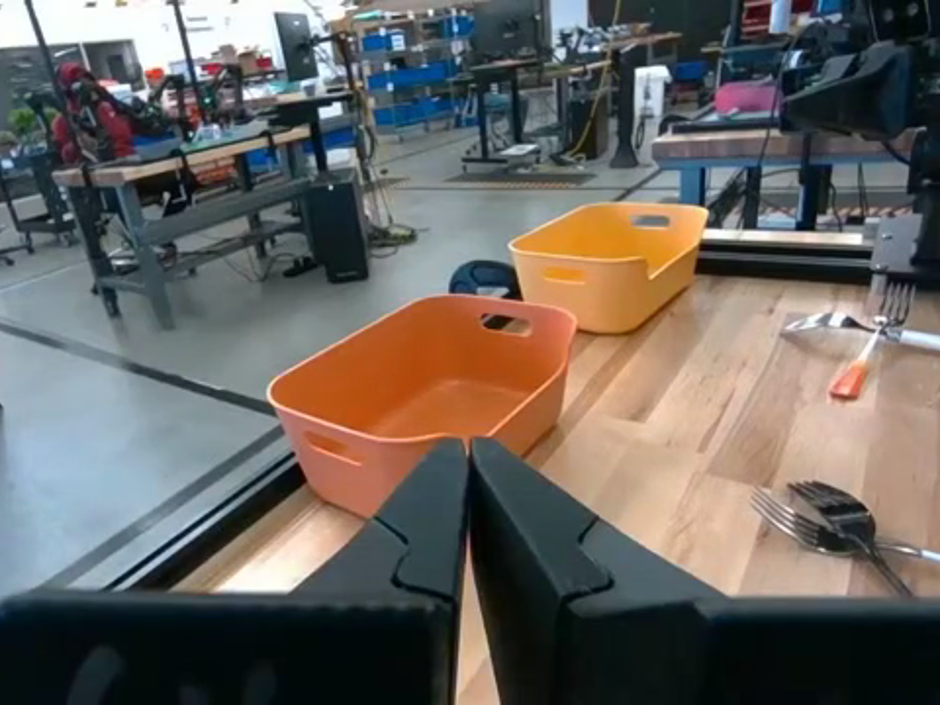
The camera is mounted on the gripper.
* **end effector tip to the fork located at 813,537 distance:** 31.4 cm
